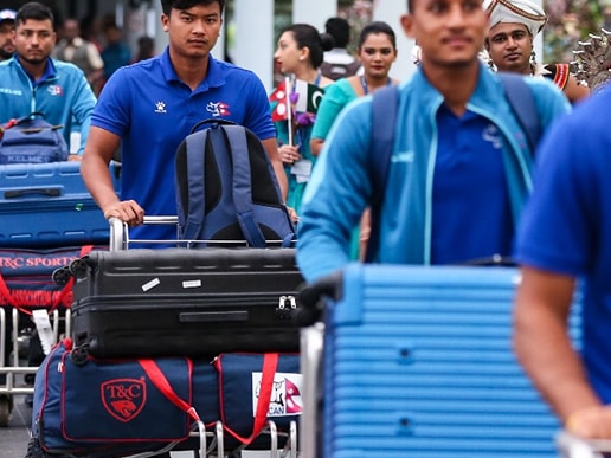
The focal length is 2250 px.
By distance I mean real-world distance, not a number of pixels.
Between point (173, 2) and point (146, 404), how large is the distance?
1.74 metres

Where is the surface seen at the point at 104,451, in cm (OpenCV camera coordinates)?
(-67, 74, 744)

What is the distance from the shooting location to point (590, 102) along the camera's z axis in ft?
13.5

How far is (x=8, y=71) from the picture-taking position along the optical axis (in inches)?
495

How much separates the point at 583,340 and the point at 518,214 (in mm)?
1139

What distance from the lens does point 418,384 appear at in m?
4.79

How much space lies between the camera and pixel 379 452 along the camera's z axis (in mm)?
4762

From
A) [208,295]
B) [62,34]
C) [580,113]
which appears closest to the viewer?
[580,113]

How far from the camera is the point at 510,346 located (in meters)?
4.83

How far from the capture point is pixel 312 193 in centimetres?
535

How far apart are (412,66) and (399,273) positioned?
17.4m

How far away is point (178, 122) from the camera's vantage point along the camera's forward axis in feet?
27.5

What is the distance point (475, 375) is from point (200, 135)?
308cm

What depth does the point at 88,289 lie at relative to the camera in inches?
294

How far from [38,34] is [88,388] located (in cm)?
532

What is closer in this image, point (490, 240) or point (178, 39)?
point (490, 240)

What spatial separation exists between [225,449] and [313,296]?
8.16 ft

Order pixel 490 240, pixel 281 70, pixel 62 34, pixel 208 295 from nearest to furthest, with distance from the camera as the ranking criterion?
pixel 490 240 < pixel 208 295 < pixel 281 70 < pixel 62 34

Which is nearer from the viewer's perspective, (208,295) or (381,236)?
(381,236)

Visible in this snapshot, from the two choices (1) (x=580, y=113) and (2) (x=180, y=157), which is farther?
(2) (x=180, y=157)

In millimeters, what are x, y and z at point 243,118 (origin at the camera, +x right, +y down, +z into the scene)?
(-236, -418, 8522)

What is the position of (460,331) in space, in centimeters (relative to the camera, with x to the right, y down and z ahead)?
(33, 22, 480)

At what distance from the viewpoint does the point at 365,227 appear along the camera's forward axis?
5953 millimetres
